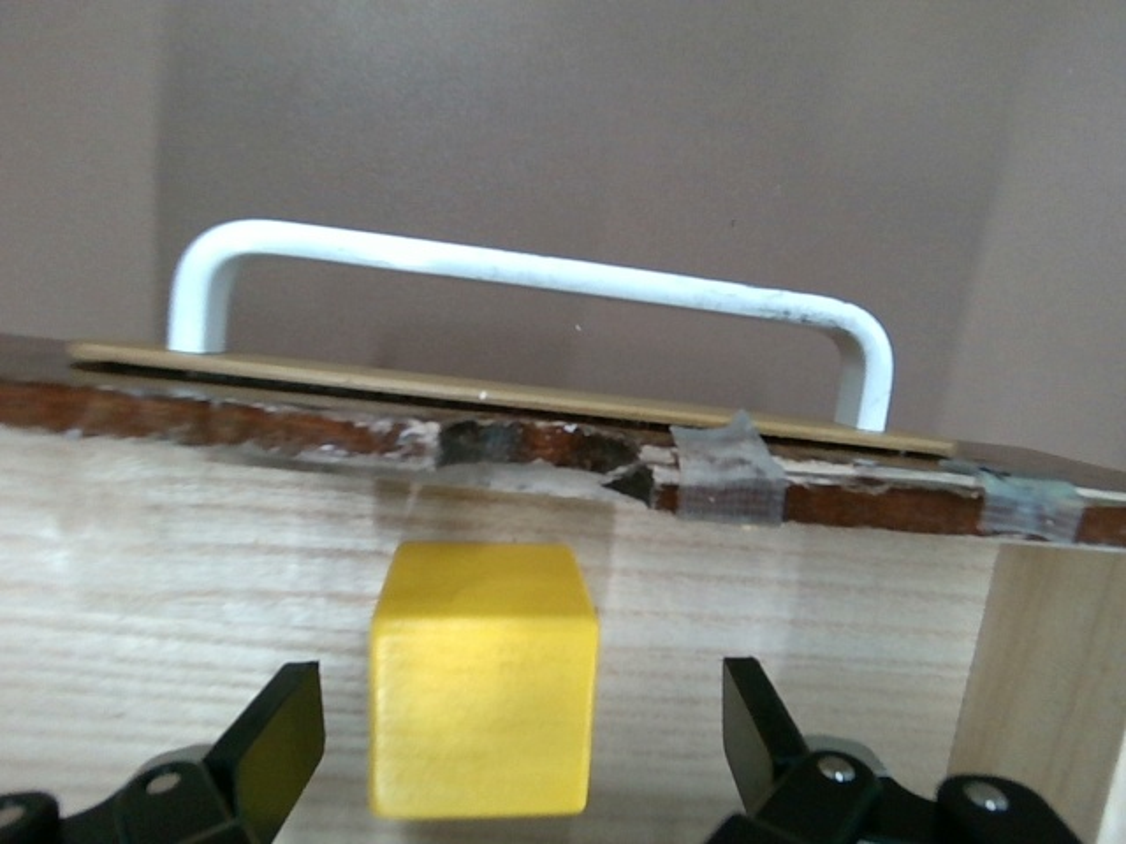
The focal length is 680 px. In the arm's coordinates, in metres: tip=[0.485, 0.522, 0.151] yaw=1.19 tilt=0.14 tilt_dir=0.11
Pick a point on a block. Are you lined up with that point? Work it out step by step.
Block: pixel (482, 700)
Going straight down, the gripper lands at: (522, 672)
Error right in the picture ≈ -0.008 m
Error up in the picture ≈ 0.009 m (as if seen from straight overhead; perspective puts the point's pixel below the landing spot)
Picture right, in the arm's axes = (cos(yaw), sin(yaw)) = (cos(1.19), sin(1.19)) = (0.372, 0.928)
Picture up, in the arm's axes = (-sin(yaw), cos(yaw)) = (-0.928, 0.372)
Move = error right * picture right + error up * picture up = -0.008 * (0.372, 0.928) + 0.009 * (-0.928, 0.372) = (-0.011, -0.004) m
New position = tip + move = (0.485, 0.522) + (-0.011, -0.004) = (0.474, 0.518) m
Length of the move = sqrt((-0.011)^2 + (-0.004)^2) = 0.012 m
Lined up (within 0.02 m)? 0.012 < 0.02, so yes
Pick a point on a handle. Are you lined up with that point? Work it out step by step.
Handle: pixel (528, 273)
Going straight down, the gripper lands at: (522, 672)
Error right in the picture ≈ 0.005 m
Error up in the picture ≈ 0.093 m
Picture right, in the arm's axes = (cos(yaw), sin(yaw)) = (cos(1.19), sin(1.19)) = (0.372, 0.928)
Picture up, in the arm's axes = (-sin(yaw), cos(yaw)) = (-0.928, 0.372)
Move = error right * picture right + error up * picture up = 0.005 * (0.372, 0.928) + 0.093 * (-0.928, 0.372) = (-0.084, 0.039) m
New position = tip + move = (0.485, 0.522) + (-0.084, 0.039) = (0.401, 0.561) m
Length of the move = sqrt((-0.084)^2 + 0.039^2) = 0.093 m
Lined up (within 0.02 m)? 0.093 >= 0.02, so no
